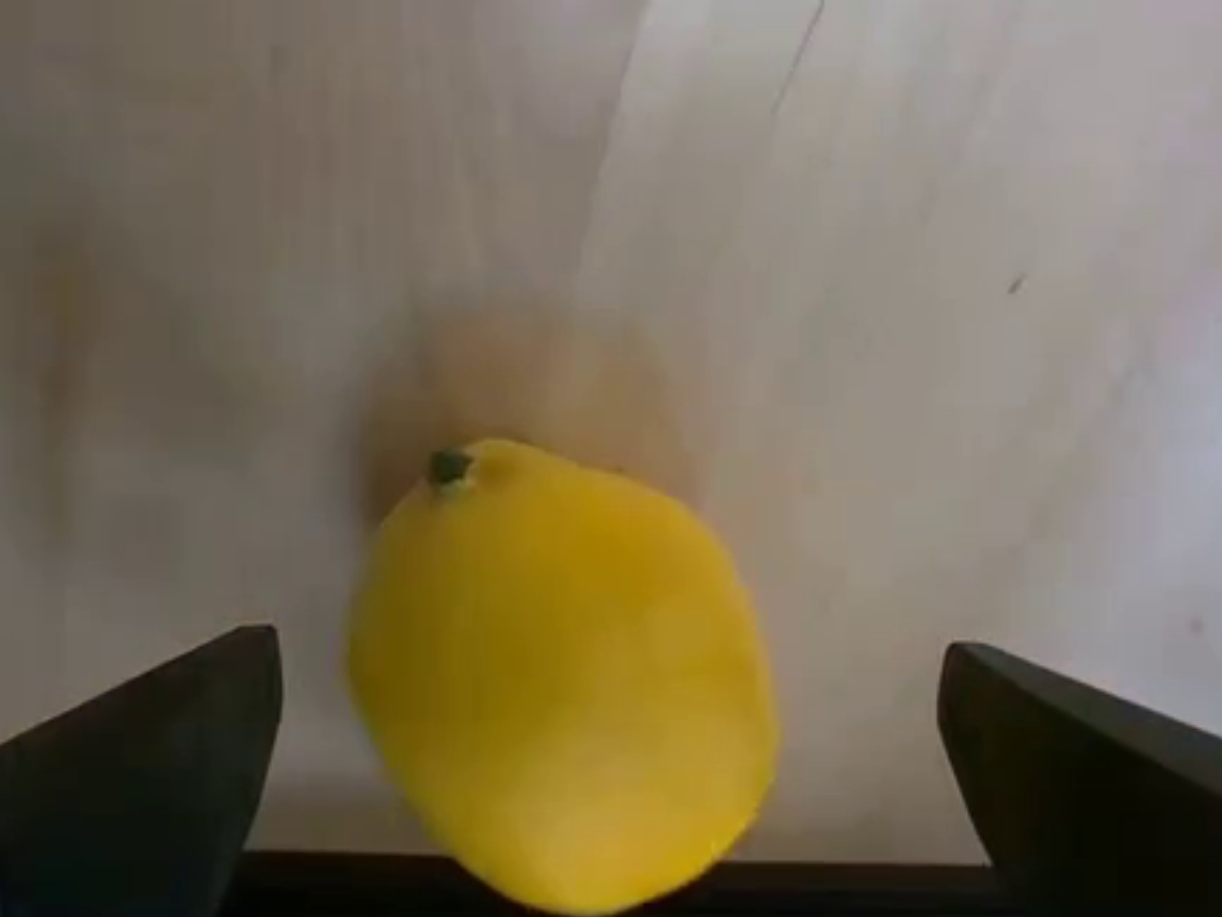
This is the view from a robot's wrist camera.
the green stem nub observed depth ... 11.4 cm.
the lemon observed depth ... 10.8 cm.
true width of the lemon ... 5.9 cm.
